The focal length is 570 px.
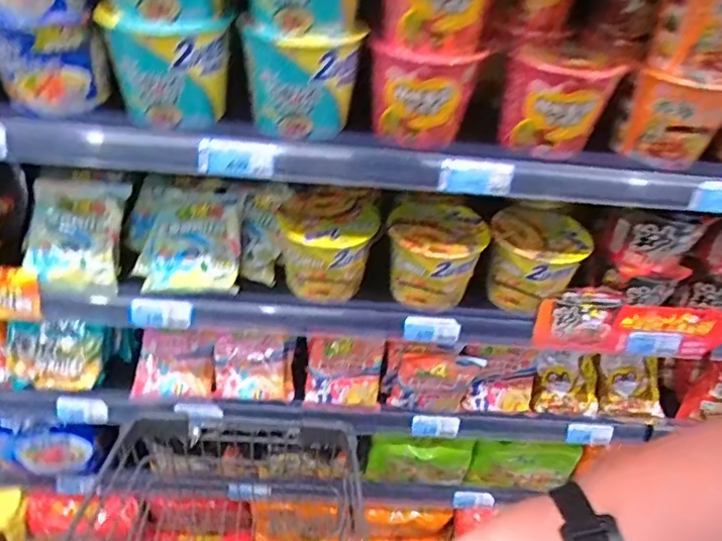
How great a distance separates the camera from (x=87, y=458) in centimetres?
99.4

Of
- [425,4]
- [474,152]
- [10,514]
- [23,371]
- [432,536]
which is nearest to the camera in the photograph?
[425,4]

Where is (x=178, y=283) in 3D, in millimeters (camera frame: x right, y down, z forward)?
(-248, 17, 773)

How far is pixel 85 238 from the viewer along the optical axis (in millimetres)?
788

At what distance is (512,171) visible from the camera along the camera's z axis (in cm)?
65.6

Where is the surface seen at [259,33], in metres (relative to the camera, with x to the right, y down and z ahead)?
(-0.104, -0.242, 0.582)

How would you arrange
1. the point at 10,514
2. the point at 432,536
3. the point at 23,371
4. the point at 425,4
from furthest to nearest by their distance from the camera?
the point at 432,536
the point at 10,514
the point at 23,371
the point at 425,4

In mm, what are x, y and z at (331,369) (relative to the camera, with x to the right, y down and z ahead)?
(-46, 157, 902)

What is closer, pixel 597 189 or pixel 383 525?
pixel 597 189

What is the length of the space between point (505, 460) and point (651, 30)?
28.81 inches

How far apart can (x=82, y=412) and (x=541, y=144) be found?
79.1cm

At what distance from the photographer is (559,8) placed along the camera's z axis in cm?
64.9

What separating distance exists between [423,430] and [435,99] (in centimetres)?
56.3

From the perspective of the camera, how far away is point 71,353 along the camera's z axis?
2.922 feet

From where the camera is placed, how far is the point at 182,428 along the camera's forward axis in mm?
853

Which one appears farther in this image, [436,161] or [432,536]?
[432,536]

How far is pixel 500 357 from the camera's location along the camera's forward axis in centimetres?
93.0

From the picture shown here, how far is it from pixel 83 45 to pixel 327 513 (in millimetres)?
909

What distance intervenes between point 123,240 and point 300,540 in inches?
27.25

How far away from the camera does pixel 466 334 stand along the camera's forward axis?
82.0 cm

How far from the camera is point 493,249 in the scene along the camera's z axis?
0.778m

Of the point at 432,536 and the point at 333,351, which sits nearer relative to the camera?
the point at 333,351

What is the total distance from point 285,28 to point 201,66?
101 mm
